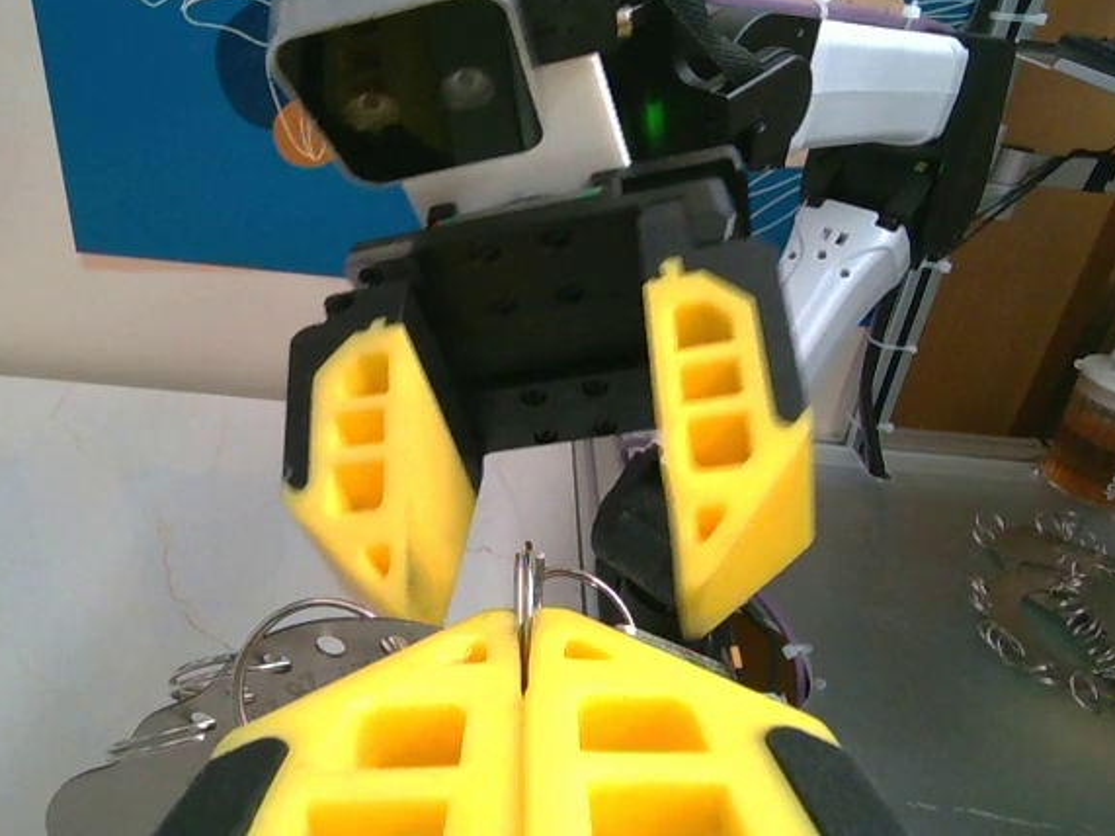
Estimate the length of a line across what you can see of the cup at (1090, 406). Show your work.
Real span ≈ 13.9 cm
Endpoints: (1090, 356), (1090, 501)
Apparent span = 501 - 356 = 145 px
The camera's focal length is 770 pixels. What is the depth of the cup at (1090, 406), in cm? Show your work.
Distance = focal length × real span / apparent span = 770 × 13.9 / 145 = 73.8 cm
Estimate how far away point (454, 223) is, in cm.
17.0
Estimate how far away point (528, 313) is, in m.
0.179
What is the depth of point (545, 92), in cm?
14.6
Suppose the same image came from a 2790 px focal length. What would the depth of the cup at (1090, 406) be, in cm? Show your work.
Distance = focal length × real span / apparent span = 2790 × 13.9 / 145 = 267.5 cm
